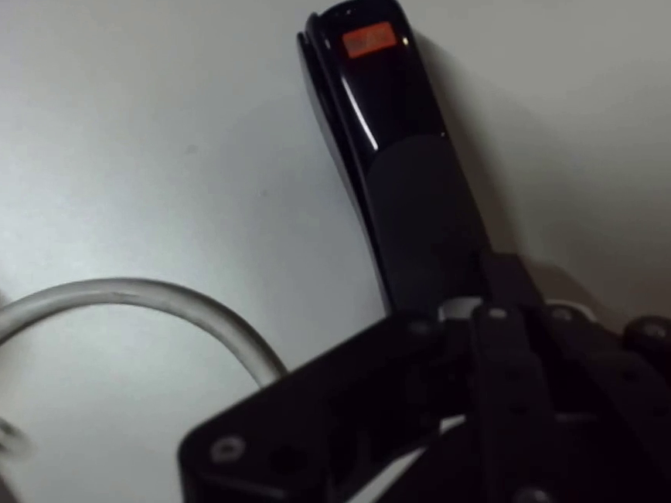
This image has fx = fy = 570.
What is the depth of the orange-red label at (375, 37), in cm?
19.4
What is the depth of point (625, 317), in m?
0.221
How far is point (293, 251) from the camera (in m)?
0.206
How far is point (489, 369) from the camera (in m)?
0.099
